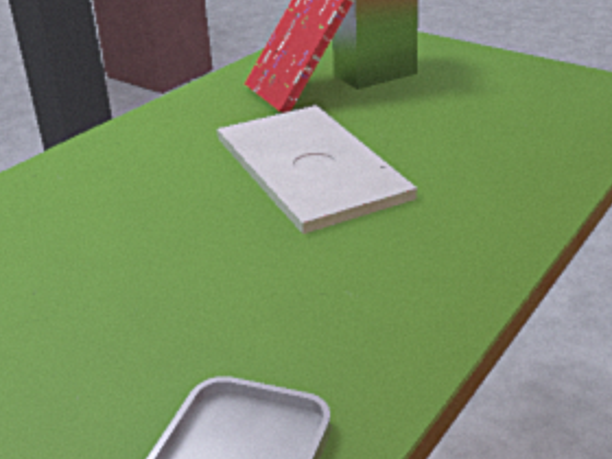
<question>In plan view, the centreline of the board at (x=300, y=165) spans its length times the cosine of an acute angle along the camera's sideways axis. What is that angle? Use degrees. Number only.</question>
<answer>64</answer>
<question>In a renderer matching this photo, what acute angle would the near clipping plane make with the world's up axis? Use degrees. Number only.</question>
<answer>33</answer>
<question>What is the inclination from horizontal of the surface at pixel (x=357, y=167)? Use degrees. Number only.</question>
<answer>0</answer>
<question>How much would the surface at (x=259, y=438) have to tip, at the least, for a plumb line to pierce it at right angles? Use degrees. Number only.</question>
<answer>0</answer>
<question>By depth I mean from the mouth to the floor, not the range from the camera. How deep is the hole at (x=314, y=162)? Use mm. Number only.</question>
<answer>3</answer>
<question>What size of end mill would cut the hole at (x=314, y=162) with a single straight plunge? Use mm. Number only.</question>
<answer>44</answer>
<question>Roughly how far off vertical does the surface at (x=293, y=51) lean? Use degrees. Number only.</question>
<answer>38</answer>
